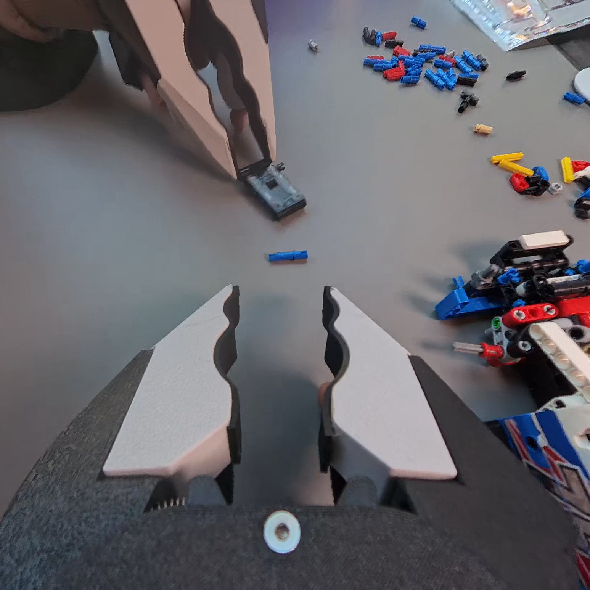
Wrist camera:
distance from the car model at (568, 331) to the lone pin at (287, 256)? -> 14.1 centimetres
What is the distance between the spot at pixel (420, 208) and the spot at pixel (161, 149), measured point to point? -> 19.2 centimetres
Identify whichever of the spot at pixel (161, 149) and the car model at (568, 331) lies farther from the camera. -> the spot at pixel (161, 149)
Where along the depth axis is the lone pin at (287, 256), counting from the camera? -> 19.0 centimetres
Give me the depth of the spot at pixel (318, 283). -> 18.7 centimetres
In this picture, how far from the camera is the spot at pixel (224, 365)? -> 10.0 centimetres
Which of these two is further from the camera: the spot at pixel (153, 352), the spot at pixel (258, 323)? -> the spot at pixel (258, 323)
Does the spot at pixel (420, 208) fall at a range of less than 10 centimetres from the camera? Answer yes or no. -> no
